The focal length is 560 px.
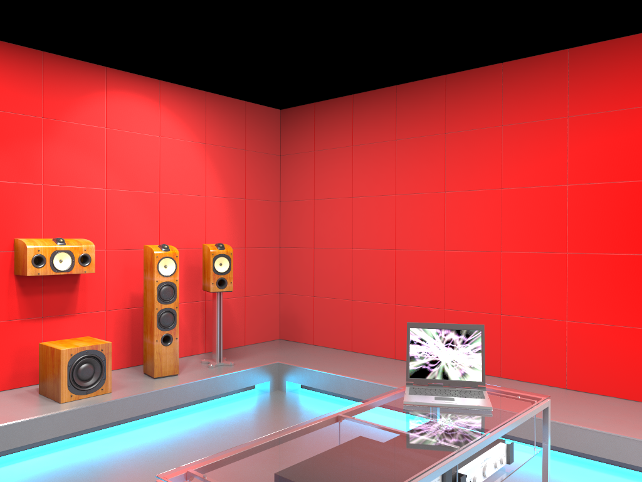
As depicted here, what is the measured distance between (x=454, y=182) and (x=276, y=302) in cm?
239

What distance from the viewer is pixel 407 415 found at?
6.83ft

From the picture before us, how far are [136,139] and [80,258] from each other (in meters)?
1.12

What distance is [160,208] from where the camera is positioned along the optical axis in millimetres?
4938

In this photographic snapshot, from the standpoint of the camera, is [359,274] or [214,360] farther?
[359,274]

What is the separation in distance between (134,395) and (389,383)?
1858 mm

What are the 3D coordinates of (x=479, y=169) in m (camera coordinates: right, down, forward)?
(1.29, -0.58, 4.54)

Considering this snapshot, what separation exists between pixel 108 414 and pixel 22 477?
2.23 ft

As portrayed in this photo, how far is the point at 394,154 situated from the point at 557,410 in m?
2.55

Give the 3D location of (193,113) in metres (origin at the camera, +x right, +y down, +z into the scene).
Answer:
(-1.19, -1.19, 5.20)

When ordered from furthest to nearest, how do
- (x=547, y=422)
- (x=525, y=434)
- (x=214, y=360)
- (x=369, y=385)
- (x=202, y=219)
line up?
(x=202, y=219), (x=214, y=360), (x=369, y=385), (x=525, y=434), (x=547, y=422)

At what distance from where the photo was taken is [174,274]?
14.5ft

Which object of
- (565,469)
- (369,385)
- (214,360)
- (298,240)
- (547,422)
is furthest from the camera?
(298,240)

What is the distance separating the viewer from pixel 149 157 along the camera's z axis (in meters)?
4.86

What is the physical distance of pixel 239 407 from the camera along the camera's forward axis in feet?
14.6

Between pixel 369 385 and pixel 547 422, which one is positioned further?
pixel 369 385

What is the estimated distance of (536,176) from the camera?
4233mm

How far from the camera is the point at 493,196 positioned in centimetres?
446

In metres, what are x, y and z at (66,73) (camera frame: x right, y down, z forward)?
(-1.97, -1.30, 4.31)

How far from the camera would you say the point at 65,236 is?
4312 mm

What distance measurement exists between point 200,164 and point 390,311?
2251 mm

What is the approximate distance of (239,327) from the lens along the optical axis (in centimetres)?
564
